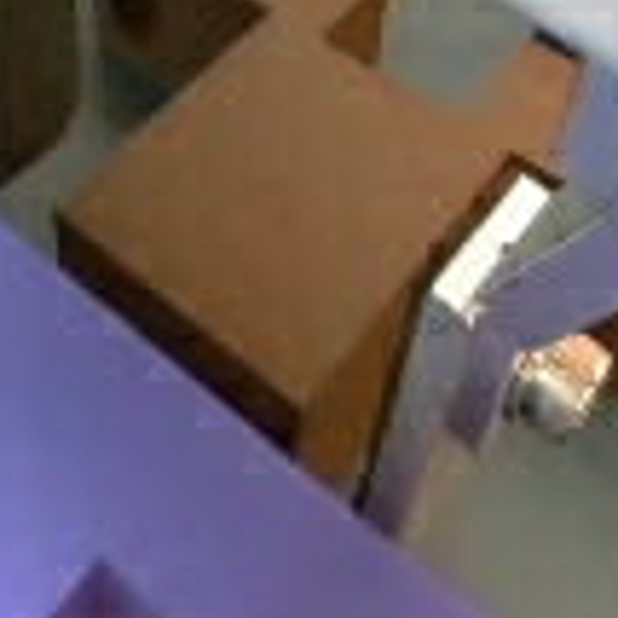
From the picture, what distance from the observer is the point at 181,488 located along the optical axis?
109mm

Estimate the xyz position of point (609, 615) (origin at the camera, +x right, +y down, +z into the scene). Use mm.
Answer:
(54, 42, 172)

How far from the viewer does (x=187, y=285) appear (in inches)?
6.45

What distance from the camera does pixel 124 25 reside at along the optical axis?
0.820 feet

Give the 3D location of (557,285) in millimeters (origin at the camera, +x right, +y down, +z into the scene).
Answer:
(28, -2, 113)

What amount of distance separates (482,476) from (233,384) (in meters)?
0.06

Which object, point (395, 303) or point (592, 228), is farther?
point (395, 303)

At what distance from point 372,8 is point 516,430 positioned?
84 millimetres

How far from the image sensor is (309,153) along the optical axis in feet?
0.62

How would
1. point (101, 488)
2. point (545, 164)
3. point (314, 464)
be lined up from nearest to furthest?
point (101, 488) < point (314, 464) < point (545, 164)

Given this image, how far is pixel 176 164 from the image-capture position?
0.18m

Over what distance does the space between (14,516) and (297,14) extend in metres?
0.14

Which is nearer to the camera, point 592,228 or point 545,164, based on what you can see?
point 592,228

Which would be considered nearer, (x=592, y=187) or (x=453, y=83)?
(x=592, y=187)

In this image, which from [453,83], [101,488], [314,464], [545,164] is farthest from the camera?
[453,83]

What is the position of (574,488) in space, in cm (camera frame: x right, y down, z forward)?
(5.1, 2.7, 18.7)

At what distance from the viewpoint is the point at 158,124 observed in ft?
0.62

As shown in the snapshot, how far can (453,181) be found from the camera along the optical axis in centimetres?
18.7

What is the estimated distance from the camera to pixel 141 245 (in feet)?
0.55

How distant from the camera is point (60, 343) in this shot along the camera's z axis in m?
0.12

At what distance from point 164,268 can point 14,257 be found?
0.04 metres

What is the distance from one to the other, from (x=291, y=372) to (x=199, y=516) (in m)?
0.05

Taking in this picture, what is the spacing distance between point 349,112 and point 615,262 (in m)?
0.10
